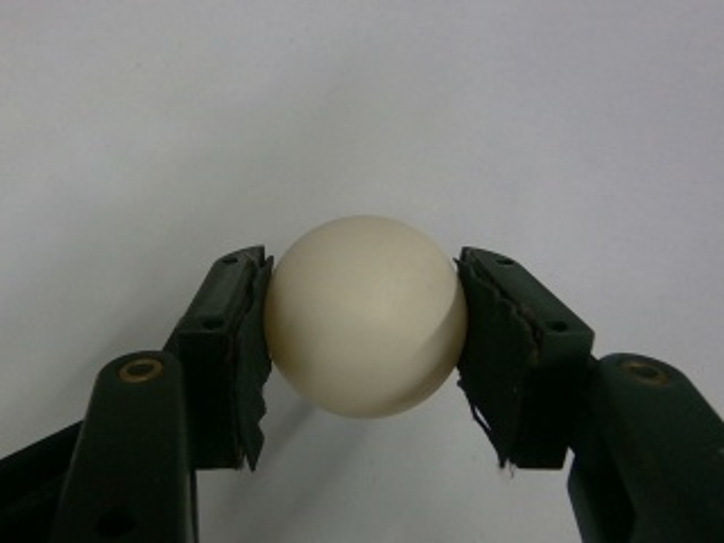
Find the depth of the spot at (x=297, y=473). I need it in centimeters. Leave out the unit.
14.1
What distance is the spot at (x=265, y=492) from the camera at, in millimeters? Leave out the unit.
138
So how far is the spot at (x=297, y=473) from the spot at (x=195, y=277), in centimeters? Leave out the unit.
6.8
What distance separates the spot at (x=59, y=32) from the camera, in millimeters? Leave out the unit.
174
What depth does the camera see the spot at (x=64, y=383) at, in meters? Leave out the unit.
0.138
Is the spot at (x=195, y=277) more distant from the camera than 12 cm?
Yes
